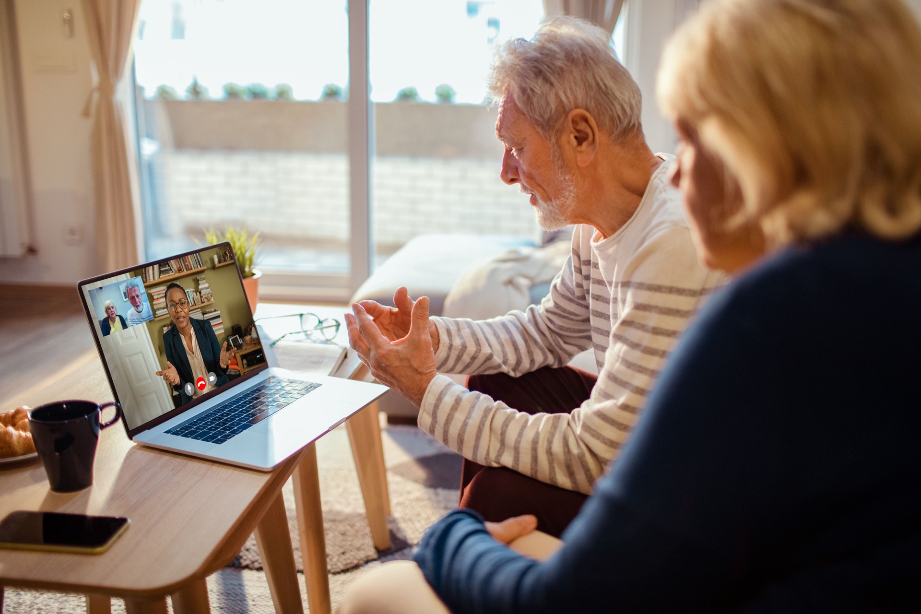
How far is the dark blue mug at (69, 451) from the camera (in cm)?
83.3
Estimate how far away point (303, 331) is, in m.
1.70
